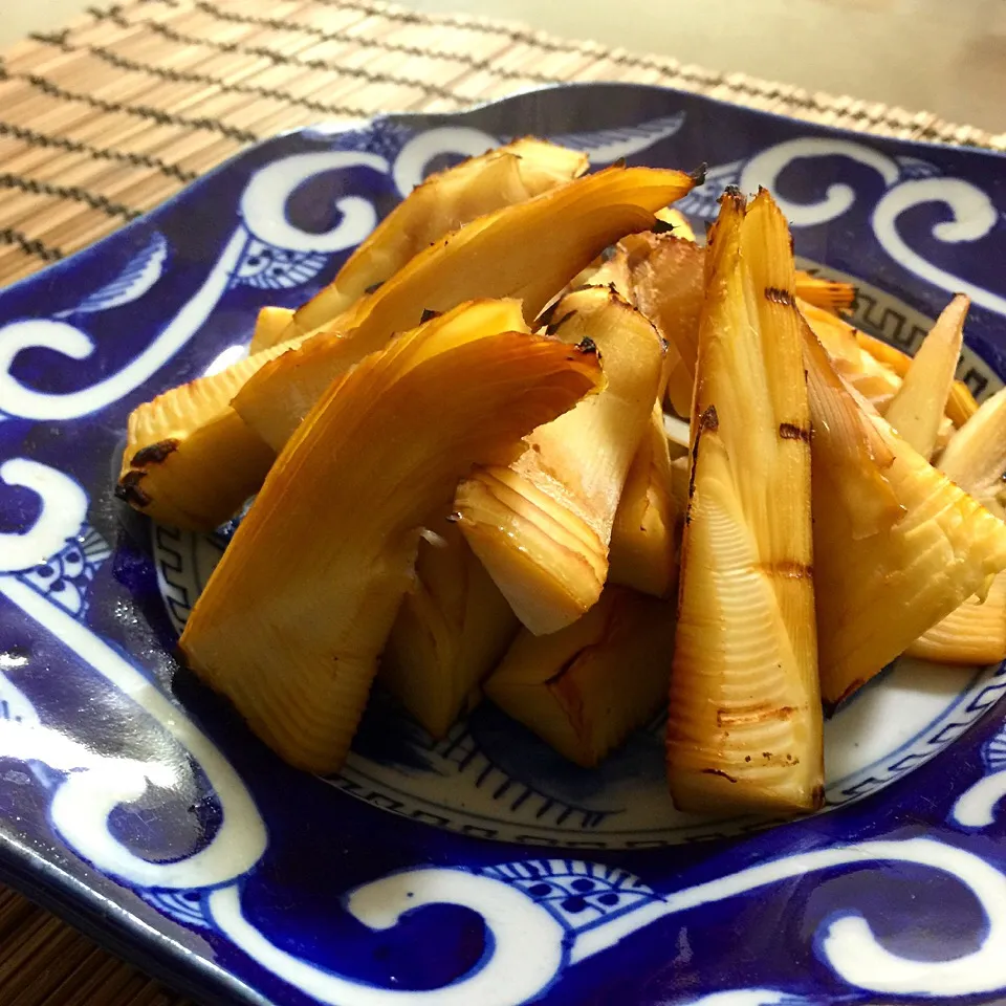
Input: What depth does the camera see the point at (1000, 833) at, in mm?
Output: 227
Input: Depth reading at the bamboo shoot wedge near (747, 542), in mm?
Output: 225
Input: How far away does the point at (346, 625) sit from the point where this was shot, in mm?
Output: 227
